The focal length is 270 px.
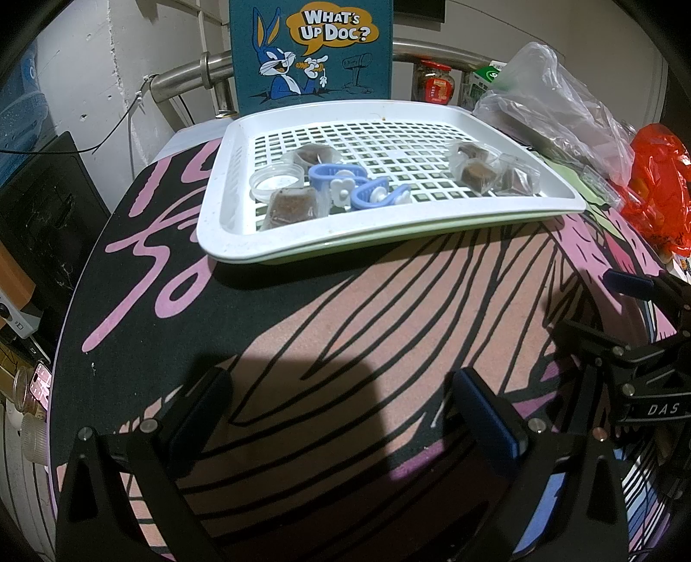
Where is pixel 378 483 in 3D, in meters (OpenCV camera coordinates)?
(0.015, 0.077, 0.086)

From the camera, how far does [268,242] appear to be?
4.54 inches

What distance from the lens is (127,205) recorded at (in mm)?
213

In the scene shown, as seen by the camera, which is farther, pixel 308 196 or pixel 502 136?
pixel 502 136

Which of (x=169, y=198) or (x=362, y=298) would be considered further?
(x=169, y=198)

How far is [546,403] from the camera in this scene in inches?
3.91

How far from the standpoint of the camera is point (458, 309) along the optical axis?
0.136 metres

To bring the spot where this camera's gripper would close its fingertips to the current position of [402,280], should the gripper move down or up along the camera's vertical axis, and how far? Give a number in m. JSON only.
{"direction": "up", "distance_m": 0.041}

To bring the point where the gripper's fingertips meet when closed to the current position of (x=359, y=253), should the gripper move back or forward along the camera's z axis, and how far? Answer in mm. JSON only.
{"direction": "forward", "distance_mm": 30}

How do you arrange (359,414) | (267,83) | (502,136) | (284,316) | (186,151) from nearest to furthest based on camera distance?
(359,414) → (284,316) → (502,136) → (186,151) → (267,83)

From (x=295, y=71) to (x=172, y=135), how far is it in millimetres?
303

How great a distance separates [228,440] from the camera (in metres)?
0.096

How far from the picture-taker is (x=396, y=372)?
116mm

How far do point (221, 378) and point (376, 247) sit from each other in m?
0.116

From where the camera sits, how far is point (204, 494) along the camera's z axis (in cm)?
7.9

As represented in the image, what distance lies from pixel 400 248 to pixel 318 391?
0.329 ft

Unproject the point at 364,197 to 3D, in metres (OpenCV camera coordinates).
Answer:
(0.013, -0.055, 0.147)

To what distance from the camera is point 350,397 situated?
0.110 metres

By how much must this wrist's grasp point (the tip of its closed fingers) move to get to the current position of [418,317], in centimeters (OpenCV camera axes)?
(4.0, -2.2, 0.3)

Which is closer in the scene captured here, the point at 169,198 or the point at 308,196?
the point at 308,196

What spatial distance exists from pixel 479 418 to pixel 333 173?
0.541ft

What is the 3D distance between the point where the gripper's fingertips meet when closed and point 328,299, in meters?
0.033

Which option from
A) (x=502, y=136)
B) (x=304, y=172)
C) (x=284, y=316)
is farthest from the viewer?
(x=502, y=136)

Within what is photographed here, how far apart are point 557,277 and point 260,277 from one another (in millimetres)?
209

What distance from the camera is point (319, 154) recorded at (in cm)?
18.7

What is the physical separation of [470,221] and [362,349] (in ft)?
0.300

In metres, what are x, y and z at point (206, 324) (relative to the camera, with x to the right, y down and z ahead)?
(-0.074, 0.018, 0.131)
